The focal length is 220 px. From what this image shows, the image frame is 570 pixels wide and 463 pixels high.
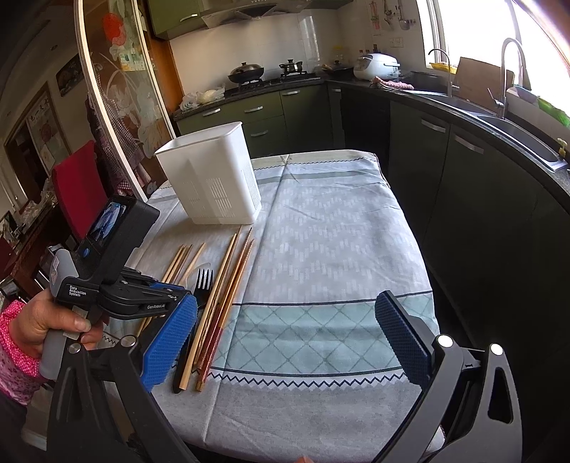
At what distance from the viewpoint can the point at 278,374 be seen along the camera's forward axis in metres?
0.188

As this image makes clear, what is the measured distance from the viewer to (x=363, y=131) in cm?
121.5

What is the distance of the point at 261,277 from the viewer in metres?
0.281

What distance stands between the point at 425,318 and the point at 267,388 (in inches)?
7.16

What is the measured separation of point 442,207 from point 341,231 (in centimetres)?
70.3

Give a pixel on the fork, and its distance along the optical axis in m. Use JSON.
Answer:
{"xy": [203, 285], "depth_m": 0.287}

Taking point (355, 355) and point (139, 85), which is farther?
point (139, 85)

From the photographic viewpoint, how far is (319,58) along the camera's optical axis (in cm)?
170.5

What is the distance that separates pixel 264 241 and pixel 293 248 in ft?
0.157

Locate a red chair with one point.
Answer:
(75, 185)

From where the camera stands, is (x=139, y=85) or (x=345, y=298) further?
(x=139, y=85)

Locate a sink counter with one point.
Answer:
[497,135]

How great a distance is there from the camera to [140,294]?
0.526 feet

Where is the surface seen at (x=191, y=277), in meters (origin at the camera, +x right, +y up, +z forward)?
(-0.138, -0.063, 0.305)

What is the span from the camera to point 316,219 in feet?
1.129

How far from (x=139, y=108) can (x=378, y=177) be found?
4.575 ft

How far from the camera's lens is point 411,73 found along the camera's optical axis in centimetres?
92.5

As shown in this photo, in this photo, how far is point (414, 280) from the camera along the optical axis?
0.759 ft

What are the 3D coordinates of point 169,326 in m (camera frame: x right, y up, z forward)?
(-0.051, -0.041, 0.083)

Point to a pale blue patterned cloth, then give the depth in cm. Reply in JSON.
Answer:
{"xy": [321, 249], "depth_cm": 29.9}

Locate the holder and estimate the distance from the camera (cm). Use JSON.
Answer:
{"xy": [214, 178], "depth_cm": 30.5}

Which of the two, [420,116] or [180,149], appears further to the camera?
[420,116]
